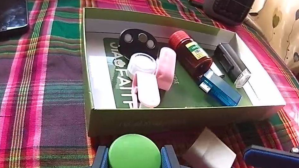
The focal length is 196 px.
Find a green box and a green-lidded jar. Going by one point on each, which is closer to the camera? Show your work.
Green box: at (166, 117), depth ≈ 14.3 cm
Green-lidded jar: at (134, 160), depth ≈ 10.3 cm
Compare the depths: 10.3 < 14.3
Answer: green-lidded jar
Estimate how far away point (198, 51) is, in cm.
20.7
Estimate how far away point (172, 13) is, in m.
0.340
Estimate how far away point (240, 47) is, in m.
0.270
